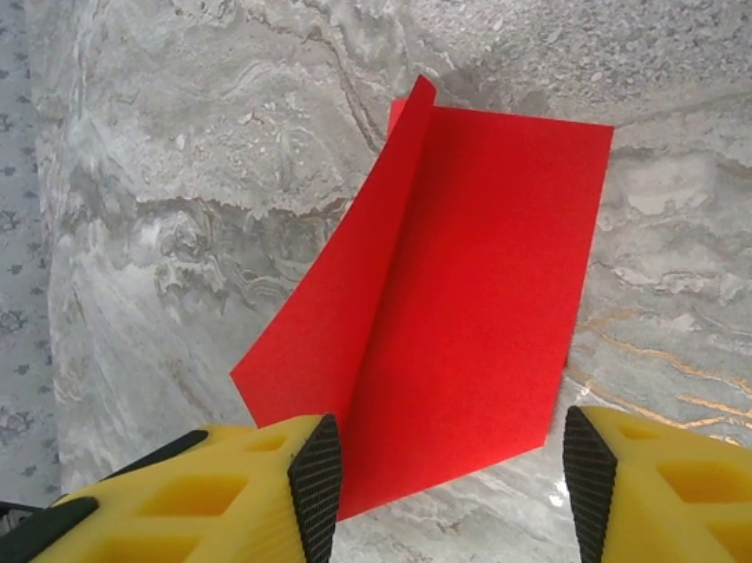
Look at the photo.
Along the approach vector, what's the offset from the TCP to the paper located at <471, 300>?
9.0 cm.
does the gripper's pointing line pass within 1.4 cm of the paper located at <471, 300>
No.
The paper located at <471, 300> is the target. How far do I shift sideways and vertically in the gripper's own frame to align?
0.8 cm to the right and 3.0 cm down.
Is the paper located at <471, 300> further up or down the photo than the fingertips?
Up.
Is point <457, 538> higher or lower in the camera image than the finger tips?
Lower.
